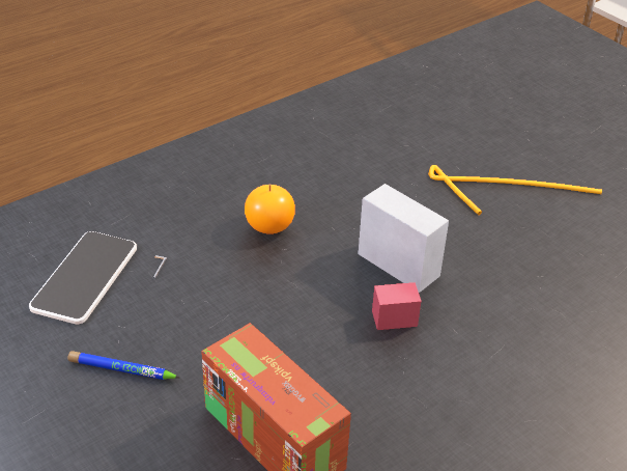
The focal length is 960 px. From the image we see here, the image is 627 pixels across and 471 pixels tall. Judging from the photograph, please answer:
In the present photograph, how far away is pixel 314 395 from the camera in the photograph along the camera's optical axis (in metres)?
0.934

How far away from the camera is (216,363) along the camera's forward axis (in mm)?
962

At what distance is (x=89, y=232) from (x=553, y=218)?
0.612m

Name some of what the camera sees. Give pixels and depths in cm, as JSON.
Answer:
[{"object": "marker", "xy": [120, 365], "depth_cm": 106.1}, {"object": "box", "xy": [276, 411], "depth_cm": 91.8}, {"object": "block", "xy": [396, 306], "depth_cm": 110.5}]

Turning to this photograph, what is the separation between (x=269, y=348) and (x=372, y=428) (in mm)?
145

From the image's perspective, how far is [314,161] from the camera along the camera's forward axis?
1.374 metres

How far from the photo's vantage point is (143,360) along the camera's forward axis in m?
1.081

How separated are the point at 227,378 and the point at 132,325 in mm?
213

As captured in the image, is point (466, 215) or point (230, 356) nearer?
point (230, 356)

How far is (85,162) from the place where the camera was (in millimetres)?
2850

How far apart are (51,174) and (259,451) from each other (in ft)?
6.554

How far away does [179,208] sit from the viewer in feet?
4.218

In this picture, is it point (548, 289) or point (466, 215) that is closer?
point (548, 289)

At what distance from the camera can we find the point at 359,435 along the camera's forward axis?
101.1 centimetres

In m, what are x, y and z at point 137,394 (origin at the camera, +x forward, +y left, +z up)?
(1.044, 0.189, -0.171)

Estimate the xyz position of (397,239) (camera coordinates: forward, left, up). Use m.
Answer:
(1.156, -0.101, -0.004)

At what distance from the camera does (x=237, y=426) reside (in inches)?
38.81
